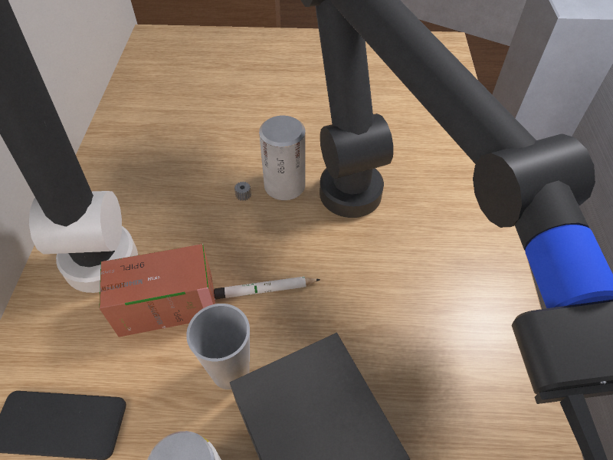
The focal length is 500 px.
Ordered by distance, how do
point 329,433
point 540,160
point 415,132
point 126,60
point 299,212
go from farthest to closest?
1. point 126,60
2. point 415,132
3. point 299,212
4. point 329,433
5. point 540,160

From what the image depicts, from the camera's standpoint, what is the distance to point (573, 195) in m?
0.455

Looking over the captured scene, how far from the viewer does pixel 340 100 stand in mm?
658

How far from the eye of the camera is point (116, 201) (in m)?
0.660

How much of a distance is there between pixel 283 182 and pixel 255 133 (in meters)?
0.174

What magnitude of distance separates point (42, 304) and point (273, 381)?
1.150ft

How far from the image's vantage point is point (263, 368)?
55.6 cm

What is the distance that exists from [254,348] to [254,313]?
50 mm

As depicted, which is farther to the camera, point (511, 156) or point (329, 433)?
point (329, 433)

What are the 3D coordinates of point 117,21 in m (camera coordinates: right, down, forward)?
(-0.381, -0.421, 1.002)

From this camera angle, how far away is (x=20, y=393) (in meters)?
0.591

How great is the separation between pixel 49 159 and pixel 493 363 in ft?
1.878

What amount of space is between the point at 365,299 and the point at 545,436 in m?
0.264

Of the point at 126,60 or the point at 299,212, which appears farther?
the point at 126,60

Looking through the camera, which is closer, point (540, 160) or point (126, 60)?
point (540, 160)

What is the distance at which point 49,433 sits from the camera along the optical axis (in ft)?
1.849

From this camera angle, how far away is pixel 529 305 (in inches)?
26.53

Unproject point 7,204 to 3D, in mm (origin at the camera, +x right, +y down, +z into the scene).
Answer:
(-401, -34, 666)

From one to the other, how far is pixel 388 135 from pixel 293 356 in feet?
1.060

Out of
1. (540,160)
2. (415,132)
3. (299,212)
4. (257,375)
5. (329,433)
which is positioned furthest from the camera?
(415,132)

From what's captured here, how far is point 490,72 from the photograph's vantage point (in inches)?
98.58

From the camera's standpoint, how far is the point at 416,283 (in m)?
0.695

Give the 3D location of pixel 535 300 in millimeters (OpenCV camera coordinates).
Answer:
(314, 96, 679)
